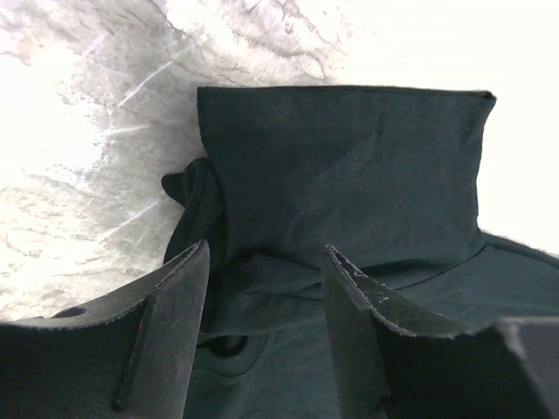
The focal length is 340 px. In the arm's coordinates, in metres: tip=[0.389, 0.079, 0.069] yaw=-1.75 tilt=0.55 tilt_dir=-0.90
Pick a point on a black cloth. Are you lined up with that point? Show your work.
Black cloth: at (365, 170)
Where the gripper would land: (242, 216)
Offset right in the image ~ 0.084 m
Offset up in the image ~ 0.010 m
Image right, in the arm's axes = (cos(yaw), sin(yaw)) = (cos(-1.75), sin(-1.75)) = (-0.178, -0.984)
Image up, in the arm's axes = (-sin(yaw), cos(yaw)) = (0.984, -0.178)
Move = offset right * image right + offset up * image up = 0.084 * (-0.178, -0.984) + 0.010 * (0.984, -0.178) = (-0.005, -0.084) m
New position = tip + move = (0.389, 0.079) + (-0.005, -0.084) = (0.384, -0.005) m
Distance to move = sqrt((-0.005)**2 + (-0.084)**2) = 0.084 m
Lined up (within 0.02 m)? 0.084 >= 0.02, so no
